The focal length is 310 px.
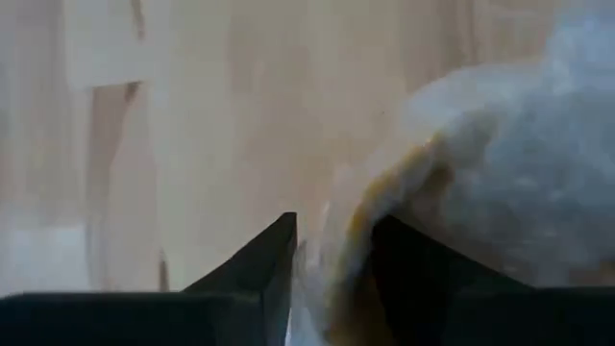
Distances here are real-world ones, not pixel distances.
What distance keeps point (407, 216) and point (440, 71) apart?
7.0 cm

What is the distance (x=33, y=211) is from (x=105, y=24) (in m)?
0.099

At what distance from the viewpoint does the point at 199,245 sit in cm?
14.9

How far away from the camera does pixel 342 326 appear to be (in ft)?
0.345

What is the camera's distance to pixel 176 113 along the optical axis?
0.483ft

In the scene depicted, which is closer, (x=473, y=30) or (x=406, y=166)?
(x=406, y=166)

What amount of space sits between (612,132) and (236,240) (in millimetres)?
154

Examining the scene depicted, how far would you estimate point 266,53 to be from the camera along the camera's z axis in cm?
14.4

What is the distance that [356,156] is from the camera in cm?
14.3

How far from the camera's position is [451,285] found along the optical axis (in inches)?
2.37

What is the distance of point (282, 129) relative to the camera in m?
0.145

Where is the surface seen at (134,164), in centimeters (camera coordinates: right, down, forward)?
(-8.3, -0.5, 14.9)

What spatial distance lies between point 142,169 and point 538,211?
16.9 cm

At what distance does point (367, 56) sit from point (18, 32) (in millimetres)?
168

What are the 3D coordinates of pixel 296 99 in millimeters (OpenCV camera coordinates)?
(-4, -34, 144)

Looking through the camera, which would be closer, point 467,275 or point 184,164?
point 467,275

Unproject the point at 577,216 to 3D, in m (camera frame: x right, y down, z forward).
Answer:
(0.099, 0.015, 0.112)

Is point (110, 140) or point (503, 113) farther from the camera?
point (110, 140)

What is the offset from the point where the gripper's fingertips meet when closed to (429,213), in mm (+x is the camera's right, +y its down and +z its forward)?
(35, -4, 6)

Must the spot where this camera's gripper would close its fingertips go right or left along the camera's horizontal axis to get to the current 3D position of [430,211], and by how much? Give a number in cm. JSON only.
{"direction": "right", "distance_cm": 3.5}

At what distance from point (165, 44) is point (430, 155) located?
0.128 m

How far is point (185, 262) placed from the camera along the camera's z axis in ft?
0.492

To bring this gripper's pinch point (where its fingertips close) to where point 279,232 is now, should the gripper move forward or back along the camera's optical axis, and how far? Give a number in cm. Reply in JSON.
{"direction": "back", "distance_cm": 2.5}

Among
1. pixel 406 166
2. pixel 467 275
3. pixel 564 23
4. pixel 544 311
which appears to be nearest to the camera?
pixel 544 311

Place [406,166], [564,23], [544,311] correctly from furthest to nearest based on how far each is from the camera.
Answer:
[564,23] > [406,166] > [544,311]

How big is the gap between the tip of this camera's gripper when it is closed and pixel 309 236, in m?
0.037

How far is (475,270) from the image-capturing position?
0.065 m
